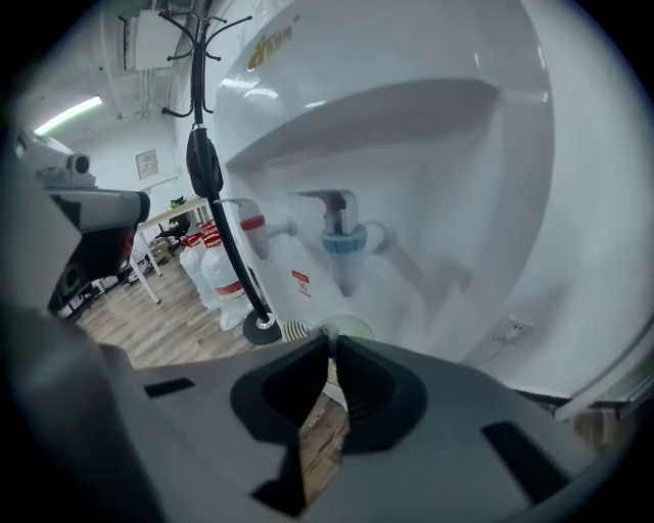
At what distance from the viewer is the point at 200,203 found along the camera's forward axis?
1226 millimetres

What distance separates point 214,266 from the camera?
71.6cm

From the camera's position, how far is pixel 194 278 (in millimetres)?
783

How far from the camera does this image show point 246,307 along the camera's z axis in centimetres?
87.5

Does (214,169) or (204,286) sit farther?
(204,286)

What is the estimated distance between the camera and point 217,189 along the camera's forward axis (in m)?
0.467

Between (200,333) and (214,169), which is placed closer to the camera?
(214,169)

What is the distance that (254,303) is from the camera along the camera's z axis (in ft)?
2.254

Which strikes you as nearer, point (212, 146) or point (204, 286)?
point (212, 146)

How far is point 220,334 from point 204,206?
131.4 cm

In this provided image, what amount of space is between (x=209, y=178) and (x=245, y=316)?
77.5 cm

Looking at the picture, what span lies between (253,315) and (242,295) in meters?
0.137

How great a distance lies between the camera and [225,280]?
2.515 ft

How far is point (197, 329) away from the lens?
85.5 centimetres

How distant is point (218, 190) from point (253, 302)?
1.679ft

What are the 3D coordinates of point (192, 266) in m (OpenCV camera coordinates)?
(-0.827, 0.037, 0.748)

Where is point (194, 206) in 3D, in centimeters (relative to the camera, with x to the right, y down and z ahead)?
(-132.7, -52.1, 118.3)
